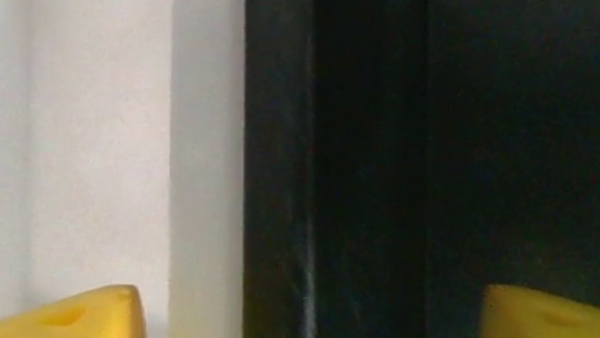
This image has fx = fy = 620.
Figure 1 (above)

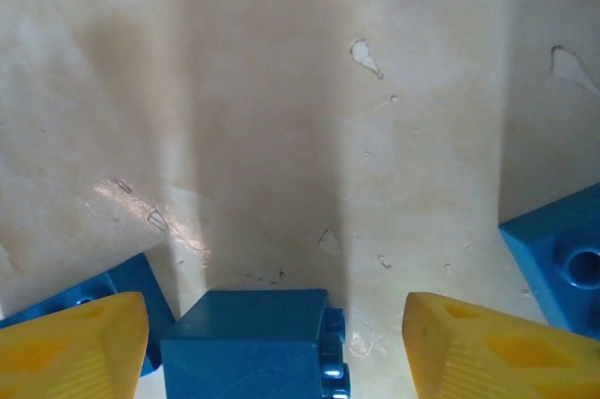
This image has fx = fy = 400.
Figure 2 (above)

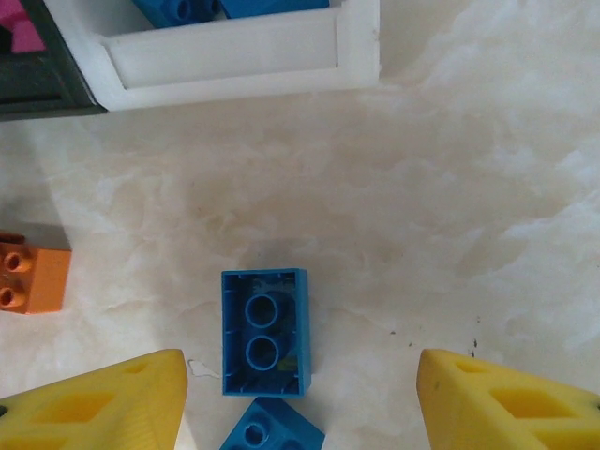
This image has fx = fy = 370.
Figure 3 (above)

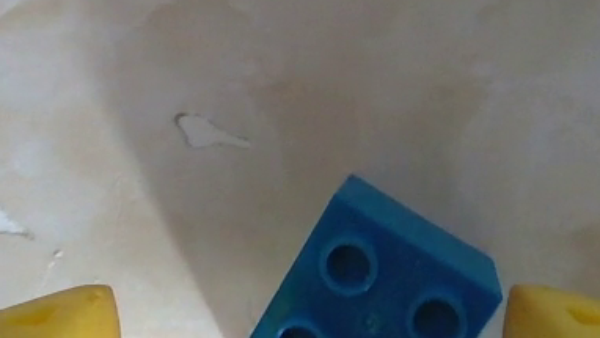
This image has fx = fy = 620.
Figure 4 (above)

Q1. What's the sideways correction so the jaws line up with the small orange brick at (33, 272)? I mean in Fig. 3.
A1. Left 12cm

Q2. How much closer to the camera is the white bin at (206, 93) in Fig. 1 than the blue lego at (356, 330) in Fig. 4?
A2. 2cm

